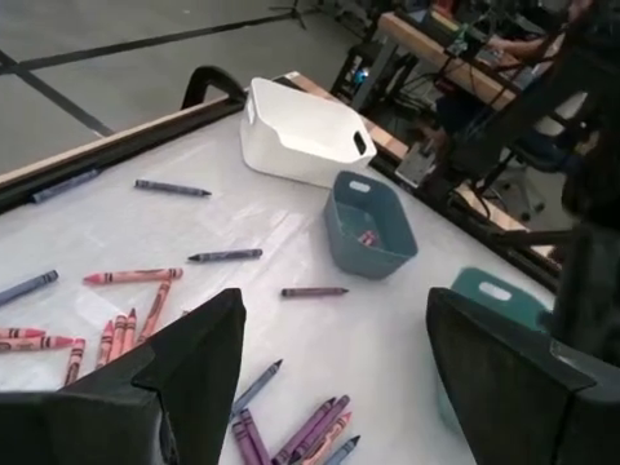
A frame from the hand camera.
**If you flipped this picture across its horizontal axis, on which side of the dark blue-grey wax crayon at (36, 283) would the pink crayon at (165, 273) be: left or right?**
right

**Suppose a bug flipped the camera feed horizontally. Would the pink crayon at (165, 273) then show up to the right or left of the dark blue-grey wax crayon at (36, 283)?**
left

